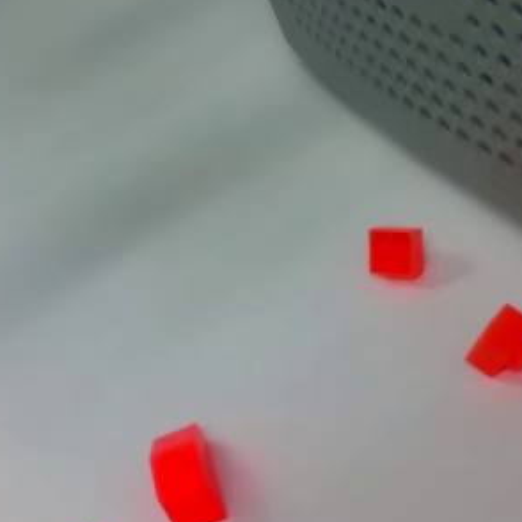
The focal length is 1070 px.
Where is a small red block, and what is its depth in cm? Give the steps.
Location: (393, 245)
Edge pixels: (370, 253), (423, 253)
Span in the image = 423 - 370 = 53 px
True span ~ 1.8 cm
Distance from the camera = focal length * true span / span in the image = 1070 * 1.8 / 53 = 36.3 cm
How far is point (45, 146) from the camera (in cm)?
53.8
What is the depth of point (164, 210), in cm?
45.5
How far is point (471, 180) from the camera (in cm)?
37.1
